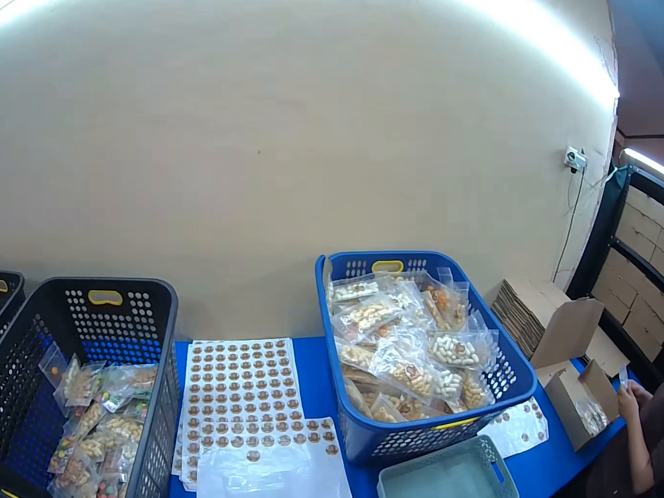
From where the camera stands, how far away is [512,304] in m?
1.03

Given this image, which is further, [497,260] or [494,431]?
[497,260]

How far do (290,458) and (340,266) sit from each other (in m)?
0.54

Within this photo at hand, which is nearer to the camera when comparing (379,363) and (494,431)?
(379,363)

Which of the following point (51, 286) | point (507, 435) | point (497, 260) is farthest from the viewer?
point (497, 260)

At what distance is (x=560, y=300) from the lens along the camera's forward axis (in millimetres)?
1054

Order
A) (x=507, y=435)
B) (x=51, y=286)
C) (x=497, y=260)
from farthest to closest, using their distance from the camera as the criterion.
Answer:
(x=497, y=260), (x=507, y=435), (x=51, y=286)

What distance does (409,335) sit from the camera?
2.290ft

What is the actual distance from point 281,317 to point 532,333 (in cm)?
93.6

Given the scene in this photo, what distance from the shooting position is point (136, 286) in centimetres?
57.6

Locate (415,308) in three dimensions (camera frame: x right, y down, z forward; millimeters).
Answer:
(229, 156, 775)

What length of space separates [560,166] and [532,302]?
551 mm

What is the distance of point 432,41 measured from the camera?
68.7 cm

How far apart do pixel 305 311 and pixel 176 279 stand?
405 mm

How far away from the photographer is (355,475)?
21.72 inches

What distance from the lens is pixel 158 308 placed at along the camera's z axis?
60.5 cm

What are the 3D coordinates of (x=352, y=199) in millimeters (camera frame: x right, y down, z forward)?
(61, -141, 843)

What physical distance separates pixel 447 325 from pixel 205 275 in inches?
28.08

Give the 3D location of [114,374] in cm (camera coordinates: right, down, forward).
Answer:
(-54.7, 31.5, 55.6)

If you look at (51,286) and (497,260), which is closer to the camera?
(51,286)

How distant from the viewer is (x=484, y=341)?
25.84 inches

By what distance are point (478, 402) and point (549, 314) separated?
62.5cm

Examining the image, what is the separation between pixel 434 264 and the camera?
916 millimetres
